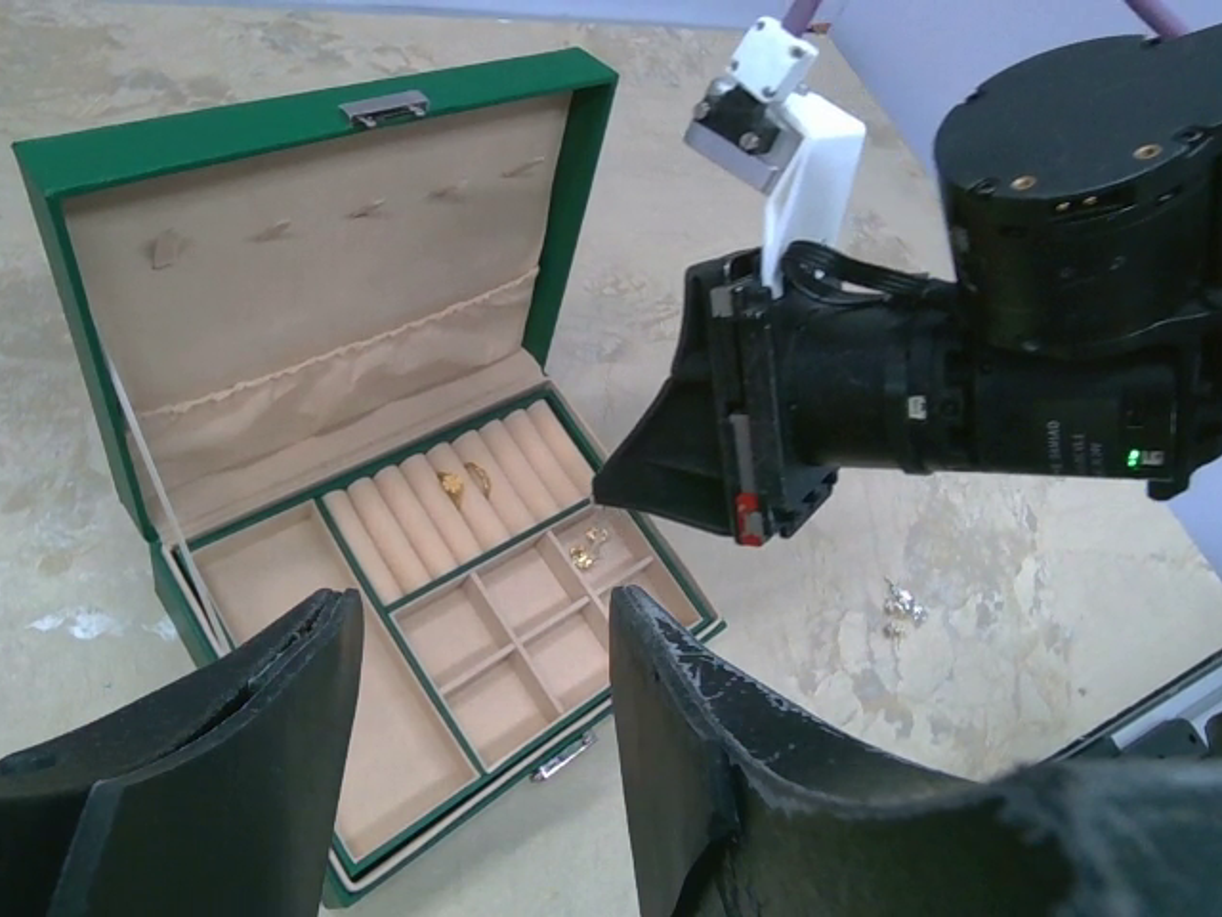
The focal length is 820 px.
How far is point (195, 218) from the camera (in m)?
0.276
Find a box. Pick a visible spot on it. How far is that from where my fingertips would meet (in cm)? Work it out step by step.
Where the fingertips would meet: pixel (482, 605), depth ≈ 14.8 cm
Box: pixel (308, 243), depth ≈ 31.6 cm
Ahead = object depth − fingertip depth = 31.6 − 14.8 = 16.8 cm
Right of the fingertips ≈ -7.6 cm
Down from the fingertips ≈ -11.1 cm
Distance = √(ahead² + right² + down²) = √(16.8² + (-7.6)² + (-11.1)²) = 21.5 cm
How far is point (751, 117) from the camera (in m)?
0.257
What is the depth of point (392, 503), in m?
0.402
